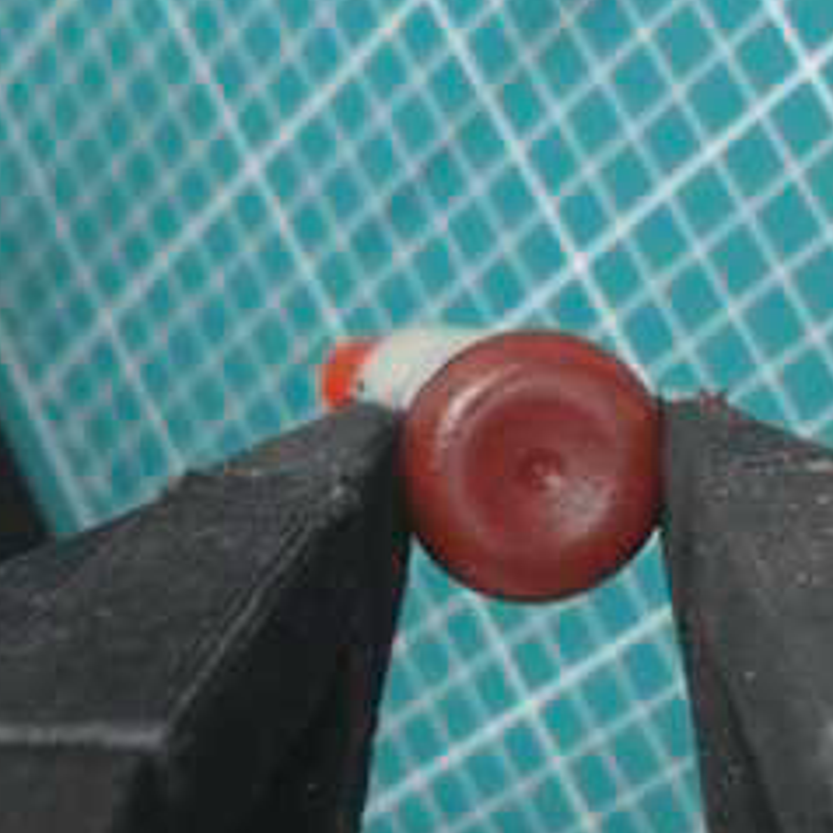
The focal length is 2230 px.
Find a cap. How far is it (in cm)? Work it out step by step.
Pixel: (537, 474)
Opposite edges: (532, 334), (532, 600)
Span in pixels = 600 - 334 = 266 px
Actual span ~ 1.8 cm
Distance from the camera = focal length * actual span / span in pixels = 2230 * 1.8 / 266 = 15.1 cm
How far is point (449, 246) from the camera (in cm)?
34.1
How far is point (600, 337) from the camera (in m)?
0.323
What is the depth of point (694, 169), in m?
0.308
